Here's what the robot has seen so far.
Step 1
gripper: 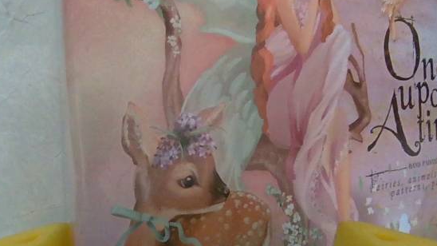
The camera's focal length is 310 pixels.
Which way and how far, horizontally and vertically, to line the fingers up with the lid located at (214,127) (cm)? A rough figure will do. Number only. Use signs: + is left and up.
[+0, +3]
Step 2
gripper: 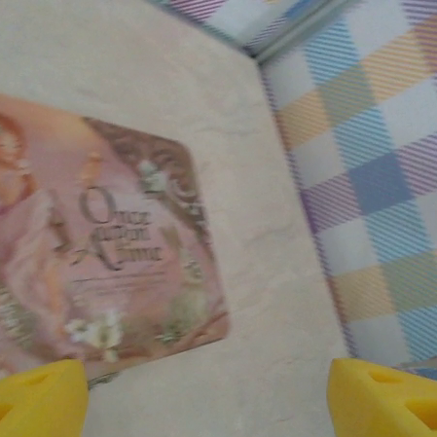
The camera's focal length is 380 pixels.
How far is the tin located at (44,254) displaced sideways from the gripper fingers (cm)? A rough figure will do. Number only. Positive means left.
+9
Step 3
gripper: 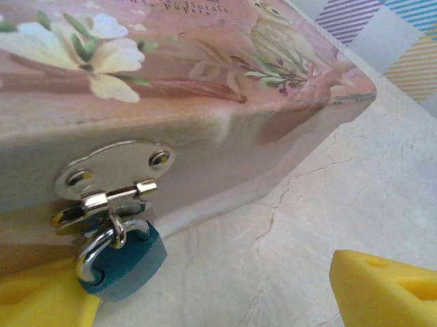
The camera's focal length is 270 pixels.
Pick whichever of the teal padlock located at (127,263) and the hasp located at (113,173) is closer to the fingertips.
teal padlock
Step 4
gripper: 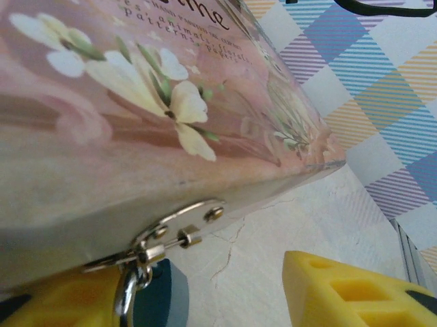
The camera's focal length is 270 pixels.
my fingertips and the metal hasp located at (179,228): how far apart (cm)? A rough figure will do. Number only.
3
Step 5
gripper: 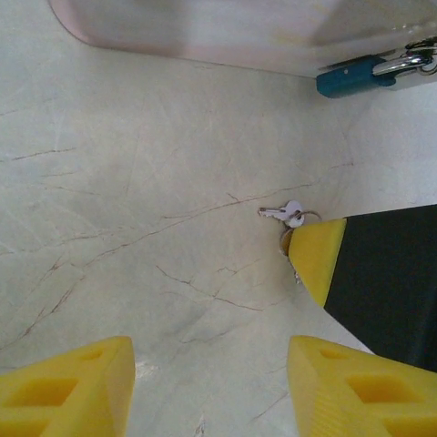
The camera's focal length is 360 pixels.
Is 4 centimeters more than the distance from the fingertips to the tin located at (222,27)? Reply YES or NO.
NO
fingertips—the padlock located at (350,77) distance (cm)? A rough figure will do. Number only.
12
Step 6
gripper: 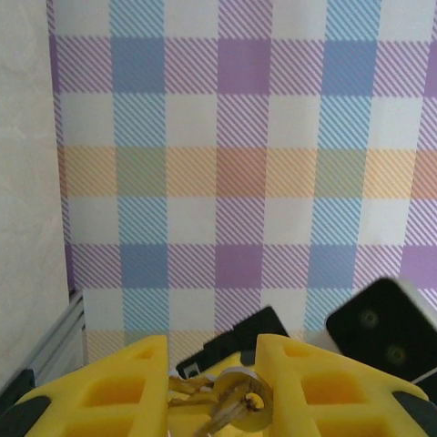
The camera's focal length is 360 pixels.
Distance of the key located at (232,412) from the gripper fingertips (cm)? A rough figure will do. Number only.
3
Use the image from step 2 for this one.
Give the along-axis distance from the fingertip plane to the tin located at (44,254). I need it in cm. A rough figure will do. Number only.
13
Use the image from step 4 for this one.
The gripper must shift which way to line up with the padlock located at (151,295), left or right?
left
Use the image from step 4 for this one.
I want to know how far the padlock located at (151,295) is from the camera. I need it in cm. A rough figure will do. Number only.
9
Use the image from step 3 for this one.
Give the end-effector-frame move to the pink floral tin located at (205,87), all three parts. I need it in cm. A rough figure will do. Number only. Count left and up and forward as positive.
[+0, +6, +0]
